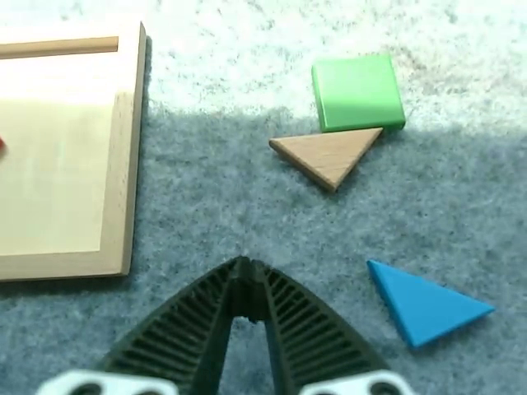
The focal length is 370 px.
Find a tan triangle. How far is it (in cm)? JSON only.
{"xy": [326, 156], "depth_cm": 15.4}
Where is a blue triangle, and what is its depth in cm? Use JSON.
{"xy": [426, 310], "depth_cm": 13.7}
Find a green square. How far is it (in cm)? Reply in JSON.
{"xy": [357, 96], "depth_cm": 16.1}
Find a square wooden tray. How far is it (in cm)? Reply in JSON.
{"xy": [72, 78], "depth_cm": 17.8}
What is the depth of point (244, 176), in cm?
16.2
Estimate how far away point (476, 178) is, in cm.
15.8
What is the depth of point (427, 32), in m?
0.181
